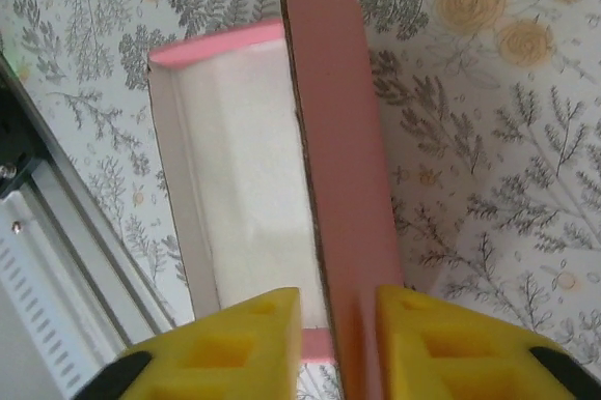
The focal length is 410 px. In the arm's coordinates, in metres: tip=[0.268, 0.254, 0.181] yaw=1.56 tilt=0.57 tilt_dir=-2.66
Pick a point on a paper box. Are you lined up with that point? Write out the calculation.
Paper box: pixel (266, 112)
Where the gripper would land: (414, 222)
Offset right in the picture ≈ -0.099 m
Offset up in the picture ≈ 0.076 m
Picture right, in the arm's axes = (cos(yaw), sin(yaw)) = (cos(1.56), sin(1.56)) = (0.011, 1.000)
Picture up, in the arm's axes = (-sin(yaw), cos(yaw)) = (-1.000, 0.011)
Move = offset right × picture right + offset up × picture up = -0.099 × (0.011, 1.000) + 0.076 × (-1.000, 0.011) = (-0.077, -0.098) m
New position = tip + move = (0.268, 0.254) + (-0.077, -0.098) = (0.191, 0.156) m
Distance to move = √((-0.077)² + (-0.098)²) = 0.125 m
Lined up (within 0.02 m)? 0.125 ≥ 0.02, so no
